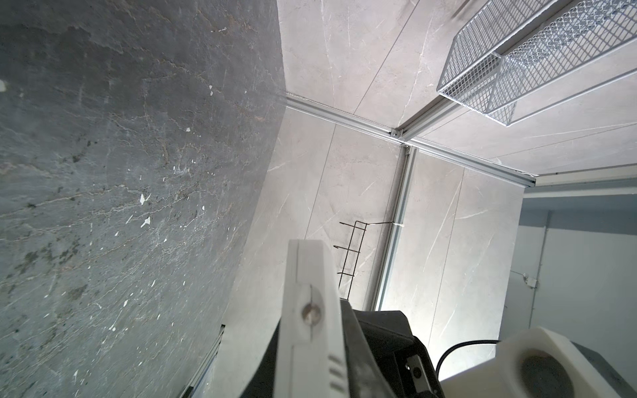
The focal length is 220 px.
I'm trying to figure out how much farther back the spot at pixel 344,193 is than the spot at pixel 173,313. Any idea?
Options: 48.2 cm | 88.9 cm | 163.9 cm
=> 48.2 cm
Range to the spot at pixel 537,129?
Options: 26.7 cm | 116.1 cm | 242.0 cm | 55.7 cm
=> 55.7 cm
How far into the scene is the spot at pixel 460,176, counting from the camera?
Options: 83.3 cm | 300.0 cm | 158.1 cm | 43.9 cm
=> 83.3 cm
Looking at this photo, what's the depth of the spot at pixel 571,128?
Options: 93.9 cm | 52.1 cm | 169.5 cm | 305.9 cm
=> 52.1 cm
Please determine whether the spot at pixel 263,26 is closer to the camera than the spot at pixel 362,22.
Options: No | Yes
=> Yes
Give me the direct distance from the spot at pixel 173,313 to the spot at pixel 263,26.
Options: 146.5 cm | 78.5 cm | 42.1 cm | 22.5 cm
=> 42.1 cm
